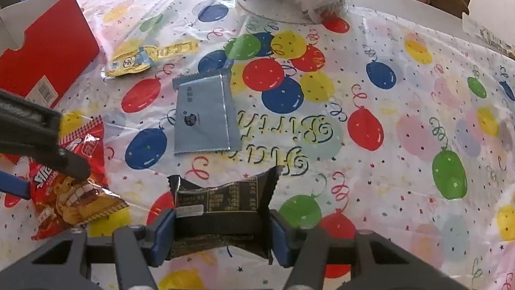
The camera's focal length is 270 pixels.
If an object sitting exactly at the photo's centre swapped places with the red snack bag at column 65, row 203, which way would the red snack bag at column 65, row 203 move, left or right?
Right
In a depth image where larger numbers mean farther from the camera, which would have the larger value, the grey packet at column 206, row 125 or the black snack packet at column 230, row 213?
The grey packet
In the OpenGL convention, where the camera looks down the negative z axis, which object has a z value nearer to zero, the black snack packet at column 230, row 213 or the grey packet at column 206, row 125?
The black snack packet
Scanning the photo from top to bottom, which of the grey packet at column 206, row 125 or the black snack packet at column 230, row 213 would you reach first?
The grey packet
